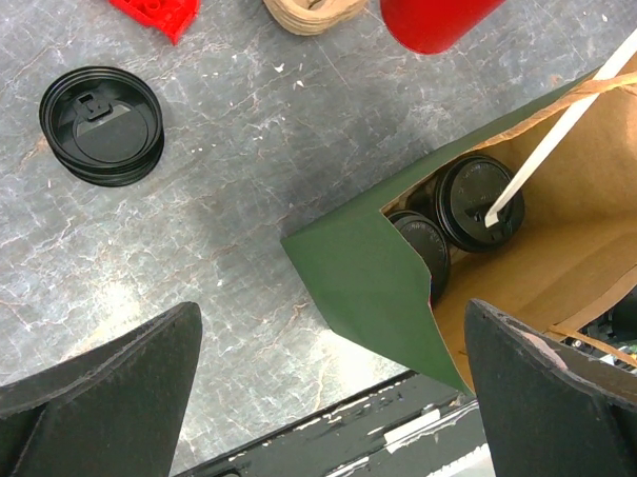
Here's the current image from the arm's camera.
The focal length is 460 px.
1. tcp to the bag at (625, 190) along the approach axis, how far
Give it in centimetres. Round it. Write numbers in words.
sixteen centimetres
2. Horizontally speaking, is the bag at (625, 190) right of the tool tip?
yes
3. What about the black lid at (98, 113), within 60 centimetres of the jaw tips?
yes
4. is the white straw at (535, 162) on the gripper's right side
yes
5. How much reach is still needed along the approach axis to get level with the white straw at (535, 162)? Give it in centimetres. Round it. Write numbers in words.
eighteen centimetres
